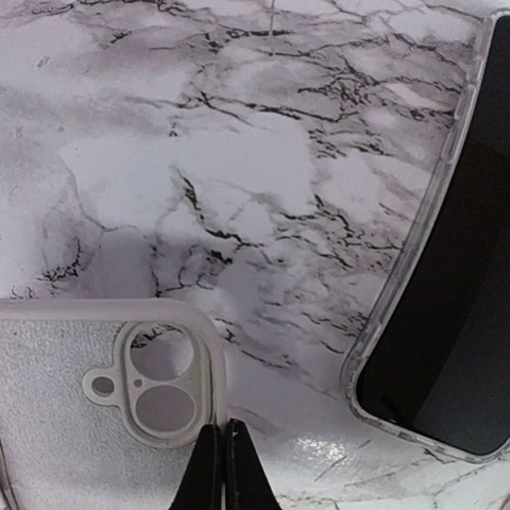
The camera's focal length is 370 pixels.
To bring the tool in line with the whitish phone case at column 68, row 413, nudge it left.
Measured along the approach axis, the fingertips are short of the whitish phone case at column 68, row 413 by 0.009 metres.
